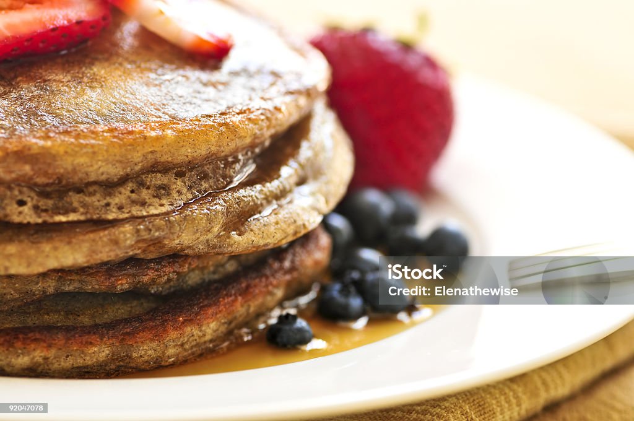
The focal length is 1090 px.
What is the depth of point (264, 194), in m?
0.198
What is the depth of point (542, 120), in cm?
27.7
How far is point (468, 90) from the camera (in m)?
0.301
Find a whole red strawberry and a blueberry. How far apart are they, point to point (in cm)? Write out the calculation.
Whole red strawberry: at (389, 106), depth ~ 26.2 cm
Blueberry: at (369, 214), depth ~ 24.1 cm
Difference in the image plane ~ 2.6 cm
Depth difference = 26.2 - 24.1 = 2.1 cm
Distance = sqrt(difference in the image plane**2 + depth difference**2) = sqrt(2.6**2 + 2.1**2) = 3.3 cm
